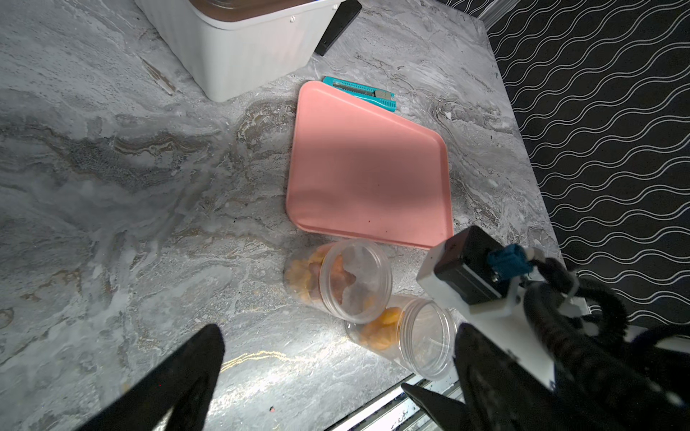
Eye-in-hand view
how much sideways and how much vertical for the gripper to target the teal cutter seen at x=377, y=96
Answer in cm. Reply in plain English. Lining the jaws up with the teal cutter seen at x=377, y=96 requires a translation of 7 cm to the right and 5 cm up.
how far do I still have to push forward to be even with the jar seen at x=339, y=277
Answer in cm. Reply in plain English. The approach-axis offset between the TCP and the jar seen at x=339, y=277 is 9 cm.
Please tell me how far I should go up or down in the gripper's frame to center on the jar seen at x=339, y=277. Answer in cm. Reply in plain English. The TCP, moving up or down in the end effector's frame to center on the jar seen at x=339, y=277, needs to go 5 cm down.
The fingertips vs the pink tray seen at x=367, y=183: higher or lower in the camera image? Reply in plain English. In the camera image, the fingertips appear lower than the pink tray seen at x=367, y=183.
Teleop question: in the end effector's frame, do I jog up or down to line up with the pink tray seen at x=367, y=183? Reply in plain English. In the end effector's frame, pointing straight at the pink tray seen at x=367, y=183 requires the gripper to move down.
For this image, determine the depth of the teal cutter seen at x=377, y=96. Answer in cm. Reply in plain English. From where the picture was taken, the teal cutter seen at x=377, y=96 is about 43 cm away.
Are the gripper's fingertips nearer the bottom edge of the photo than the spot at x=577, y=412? No.
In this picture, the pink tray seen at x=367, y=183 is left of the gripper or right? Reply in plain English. The pink tray seen at x=367, y=183 is positioned to the gripper's right.
